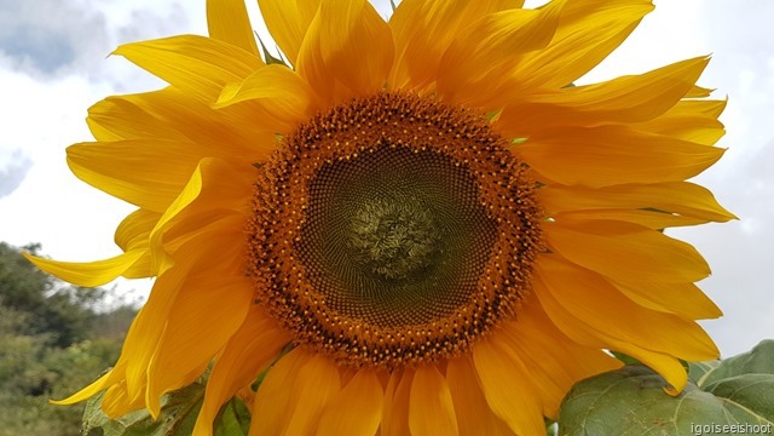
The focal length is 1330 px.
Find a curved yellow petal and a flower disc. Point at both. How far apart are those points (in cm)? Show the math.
Curved yellow petal: at (612, 155), depth: about 56.5 cm
Flower disc: at (393, 231), depth: about 56.8 cm
Difference across the image: about 9.9 cm
Depth difference = 56.8 - 56.5 = 0.3 cm
Distance = sqrt(difference across the image^2 + depth difference^2) = sqrt(9.9^2 + 0.3^2) = 9.9 cm
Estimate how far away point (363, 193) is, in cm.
57.4
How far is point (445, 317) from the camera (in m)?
0.59
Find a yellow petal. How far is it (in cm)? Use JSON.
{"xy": [605, 101], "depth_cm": 54.7}
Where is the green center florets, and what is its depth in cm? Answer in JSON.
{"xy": [394, 236], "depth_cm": 56.8}
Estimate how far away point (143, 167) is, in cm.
53.7
